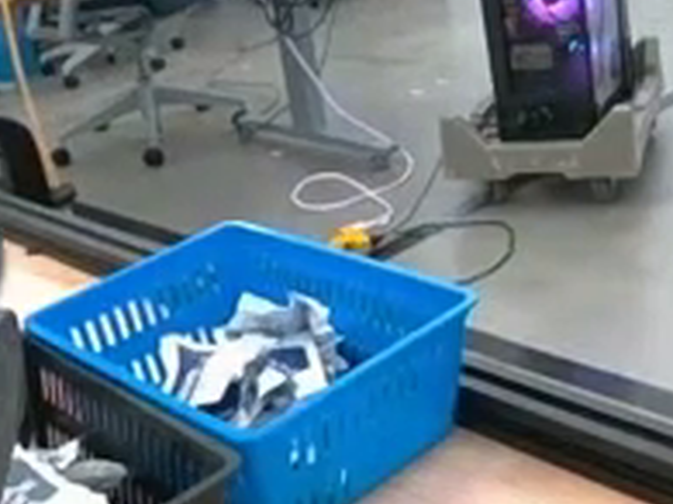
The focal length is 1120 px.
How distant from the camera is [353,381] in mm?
392

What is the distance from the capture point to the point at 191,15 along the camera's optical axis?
171.15 inches

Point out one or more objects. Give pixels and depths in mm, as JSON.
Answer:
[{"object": "blue bin", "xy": [236, 378], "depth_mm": 438}]

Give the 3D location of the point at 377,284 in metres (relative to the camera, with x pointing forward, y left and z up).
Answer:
(0.457, -0.016, -0.012)

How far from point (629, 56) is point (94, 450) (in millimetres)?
2423

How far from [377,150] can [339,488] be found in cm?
249.1

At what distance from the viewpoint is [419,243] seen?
7.723ft

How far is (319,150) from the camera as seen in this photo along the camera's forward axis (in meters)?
2.96

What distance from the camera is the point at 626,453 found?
1.300 feet

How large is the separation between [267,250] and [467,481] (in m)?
0.15

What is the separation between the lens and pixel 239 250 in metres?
0.52

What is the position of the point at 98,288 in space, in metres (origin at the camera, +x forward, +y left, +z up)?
(0.484, 0.103, -0.015)

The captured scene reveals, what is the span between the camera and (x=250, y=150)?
9.984 feet

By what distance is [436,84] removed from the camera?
3297 millimetres
